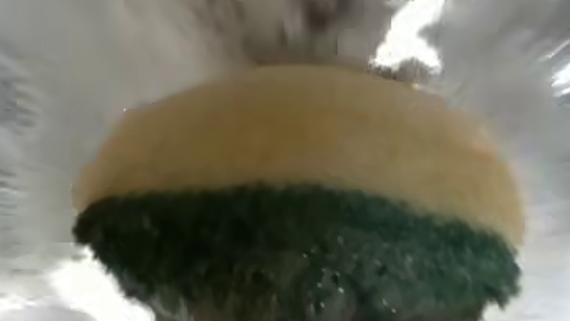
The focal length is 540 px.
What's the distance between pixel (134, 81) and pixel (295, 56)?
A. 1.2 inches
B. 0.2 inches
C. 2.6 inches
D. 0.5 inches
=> A.
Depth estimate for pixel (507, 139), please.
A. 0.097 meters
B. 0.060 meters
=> A.
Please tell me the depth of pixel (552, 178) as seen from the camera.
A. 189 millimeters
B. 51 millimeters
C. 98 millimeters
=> C.
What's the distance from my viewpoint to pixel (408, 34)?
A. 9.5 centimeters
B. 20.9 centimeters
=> A.
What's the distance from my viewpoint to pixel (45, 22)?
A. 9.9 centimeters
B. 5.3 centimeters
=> A.
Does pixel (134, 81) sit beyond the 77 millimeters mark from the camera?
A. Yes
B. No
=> A.
